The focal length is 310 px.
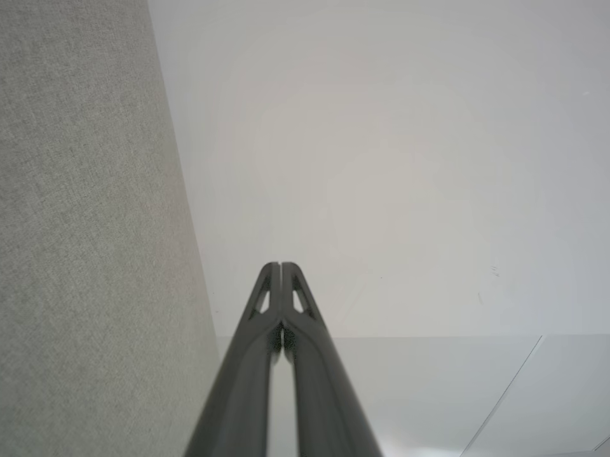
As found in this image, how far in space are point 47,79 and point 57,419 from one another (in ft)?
0.62

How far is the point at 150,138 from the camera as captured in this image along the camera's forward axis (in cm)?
27.5

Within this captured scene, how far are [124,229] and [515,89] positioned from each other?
52.6cm

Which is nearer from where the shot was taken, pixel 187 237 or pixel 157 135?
pixel 157 135

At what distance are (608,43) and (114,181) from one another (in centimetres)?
61.0

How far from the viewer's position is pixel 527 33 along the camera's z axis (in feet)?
1.34

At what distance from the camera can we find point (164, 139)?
314 mm

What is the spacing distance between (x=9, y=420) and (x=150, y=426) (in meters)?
0.16

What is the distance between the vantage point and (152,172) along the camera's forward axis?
27.7cm

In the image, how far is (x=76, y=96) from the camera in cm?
17.7

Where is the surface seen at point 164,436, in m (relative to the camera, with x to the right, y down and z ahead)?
(-0.138, 0.205, 0.299)

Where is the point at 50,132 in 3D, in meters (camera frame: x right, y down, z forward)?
(-0.138, -0.052, 0.156)

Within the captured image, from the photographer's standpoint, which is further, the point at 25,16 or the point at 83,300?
the point at 83,300

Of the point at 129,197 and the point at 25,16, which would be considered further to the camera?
the point at 129,197

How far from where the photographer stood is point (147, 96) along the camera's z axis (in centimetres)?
27.2

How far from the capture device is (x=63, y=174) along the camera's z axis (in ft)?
0.55

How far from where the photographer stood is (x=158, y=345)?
0.928ft

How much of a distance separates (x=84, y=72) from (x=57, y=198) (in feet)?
0.28

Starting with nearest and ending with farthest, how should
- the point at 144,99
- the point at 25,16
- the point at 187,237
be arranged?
the point at 25,16 → the point at 144,99 → the point at 187,237

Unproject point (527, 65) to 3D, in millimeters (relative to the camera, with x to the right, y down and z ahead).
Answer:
(302, -223, 428)

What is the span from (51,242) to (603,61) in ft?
2.10

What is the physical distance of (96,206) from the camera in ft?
0.64

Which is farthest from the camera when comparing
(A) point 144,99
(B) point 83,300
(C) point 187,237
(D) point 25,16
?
(C) point 187,237
